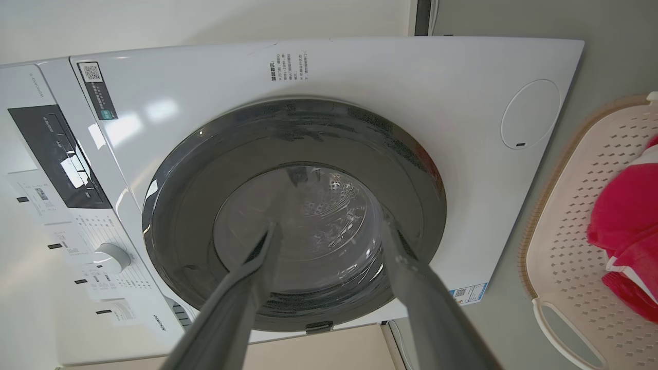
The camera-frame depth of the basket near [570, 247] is 32.0cm.
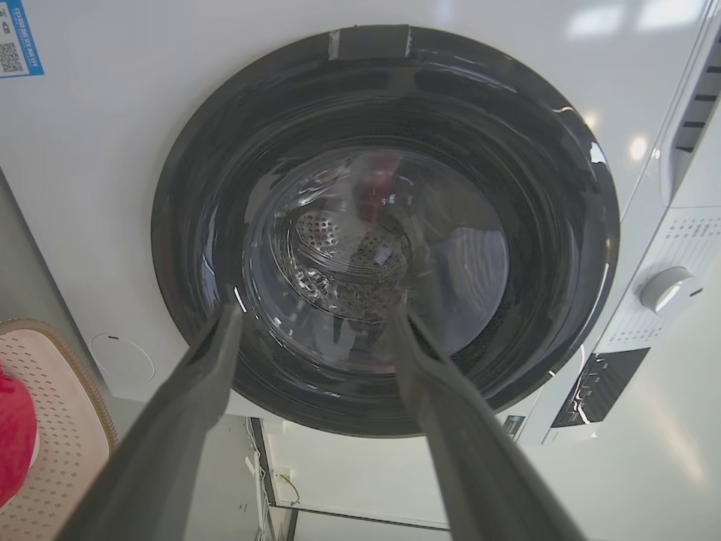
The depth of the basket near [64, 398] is 37.1cm.
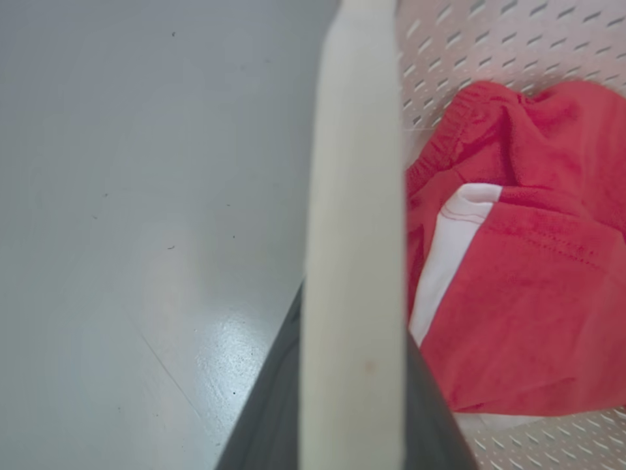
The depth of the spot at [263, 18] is 18.2cm.
